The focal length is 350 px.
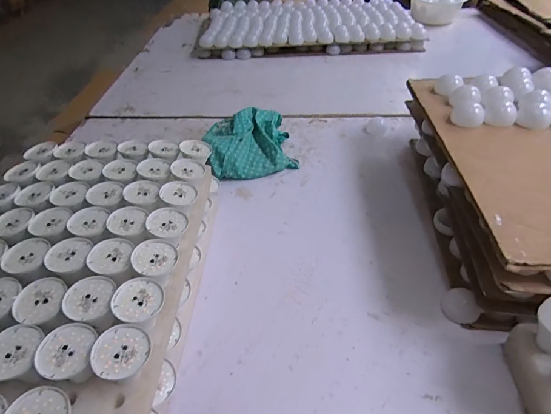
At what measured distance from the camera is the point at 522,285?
52.7 cm

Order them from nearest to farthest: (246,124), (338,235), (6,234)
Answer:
1. (6,234)
2. (338,235)
3. (246,124)

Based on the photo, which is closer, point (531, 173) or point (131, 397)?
point (131, 397)

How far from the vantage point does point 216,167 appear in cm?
91.3

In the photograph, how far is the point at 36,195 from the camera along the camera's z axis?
0.62 meters

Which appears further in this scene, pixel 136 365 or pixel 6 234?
pixel 6 234

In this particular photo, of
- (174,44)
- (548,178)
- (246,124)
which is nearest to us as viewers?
(548,178)

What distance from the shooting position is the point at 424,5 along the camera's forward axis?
5.591 feet

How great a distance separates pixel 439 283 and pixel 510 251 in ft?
0.64

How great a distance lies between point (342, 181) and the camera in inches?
35.87

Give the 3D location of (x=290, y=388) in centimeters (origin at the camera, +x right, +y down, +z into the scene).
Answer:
(2.4, 29.1, 55.6)

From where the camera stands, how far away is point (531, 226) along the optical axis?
0.55 meters

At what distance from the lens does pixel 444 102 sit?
81.8 centimetres

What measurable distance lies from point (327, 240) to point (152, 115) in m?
0.79

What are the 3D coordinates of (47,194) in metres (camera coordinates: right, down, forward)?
(-0.407, -0.022, 0.620)

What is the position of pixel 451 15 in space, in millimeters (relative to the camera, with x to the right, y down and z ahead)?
(857, -929, 1685)

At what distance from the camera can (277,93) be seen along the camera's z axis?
52.06 inches

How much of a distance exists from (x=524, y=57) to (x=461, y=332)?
1.53 metres

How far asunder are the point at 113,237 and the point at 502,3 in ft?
6.61

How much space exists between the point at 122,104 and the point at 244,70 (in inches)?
19.92

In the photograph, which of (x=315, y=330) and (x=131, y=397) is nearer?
(x=131, y=397)

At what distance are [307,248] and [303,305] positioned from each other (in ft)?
0.45

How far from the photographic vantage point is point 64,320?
445mm
